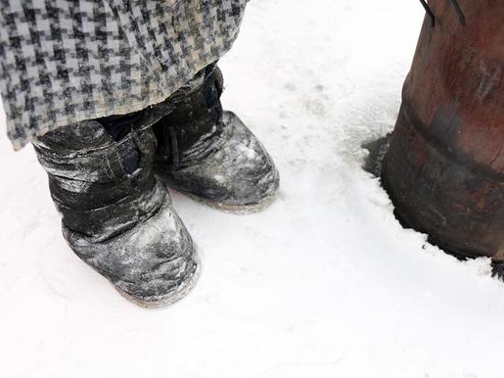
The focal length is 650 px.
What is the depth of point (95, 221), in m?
1.049
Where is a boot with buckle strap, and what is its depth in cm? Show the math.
Pixel: (119, 209)
Edge pixels: (72, 124), (170, 303)
Span in pixels = √((170 - 72)² + (303 - 124)²) = 204 px
True span ≈ 33.0 cm
Depth = focal length · true span / span in pixels = 650 · 33.0 / 204 = 105.1 cm
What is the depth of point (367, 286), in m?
1.165
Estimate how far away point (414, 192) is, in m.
1.180
